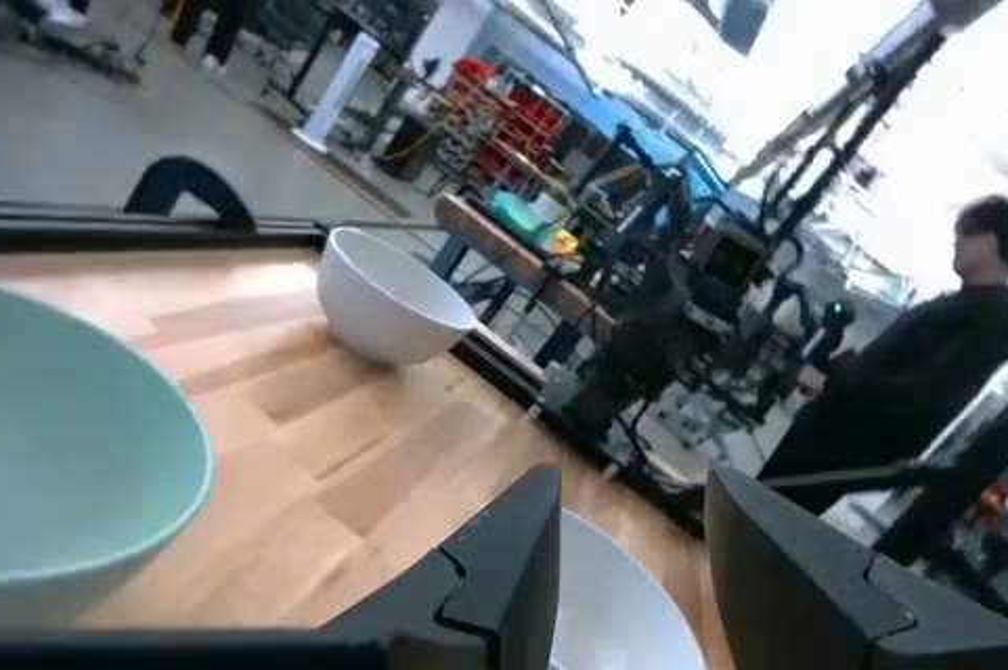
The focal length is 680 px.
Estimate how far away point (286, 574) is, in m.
0.34
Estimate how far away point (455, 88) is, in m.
5.21
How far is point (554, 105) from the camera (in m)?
5.05
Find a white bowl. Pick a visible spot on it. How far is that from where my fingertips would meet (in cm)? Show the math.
Where the fingertips would meet: at (646, 501), depth ≈ 11.0 cm
White bowl: at (399, 315), depth ≈ 56.5 cm
Forward = object depth - fingertip depth = 56.5 - 11.0 = 45.5 cm
Right of the fingertips ≈ -16.3 cm
Down from the fingertips ≈ -7.5 cm
Total distance = √(forward² + right² + down²) = √(45.5² + (-16.3)² + (-7.5)²) = 48.9 cm
